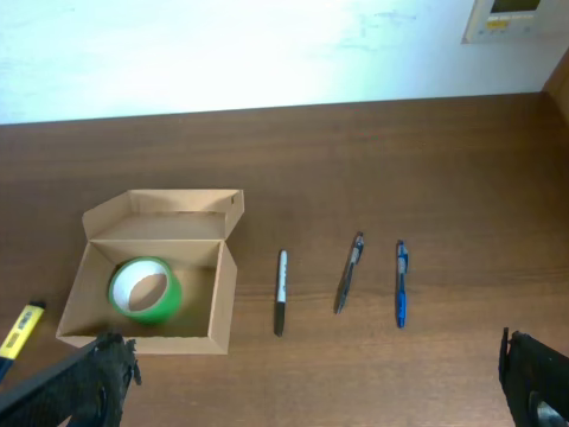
How far is the point at column 253, row 202 from me, looking through this camera? Use meters. Roughly is fine. Answer in JSON. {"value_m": 0.69}
How far is the point at column 23, row 269 from me, looking through this camera? Use meters. Roughly is fine. Answer in JSON. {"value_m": 0.66}
How far is the point at column 351, row 352 from me, looking through this camera? Use meters. Roughly is fine. Answer in JSON. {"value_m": 0.54}
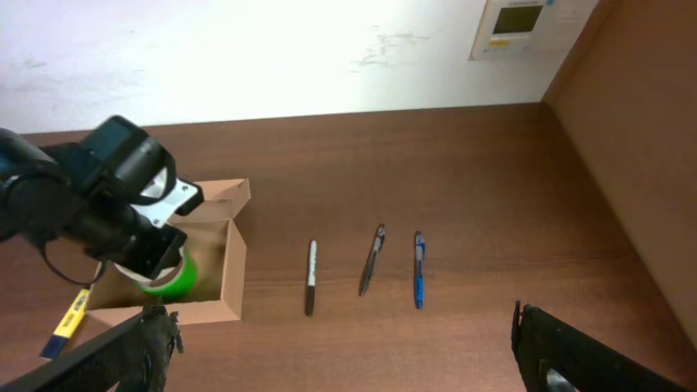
How far is the point at column 469, row 107 from me, looking through this camera? Use meters. Roughly is fine. Answer in JSON. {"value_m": 0.86}
How far is the point at column 371, row 129 from me, looking through this camera? Use meters. Roughly is fine. Answer in JSON. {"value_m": 0.81}
How far is the point at column 581, row 258 from me, looking through this camera? Use meters. Roughly is fine. Answer in JSON. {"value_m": 0.63}
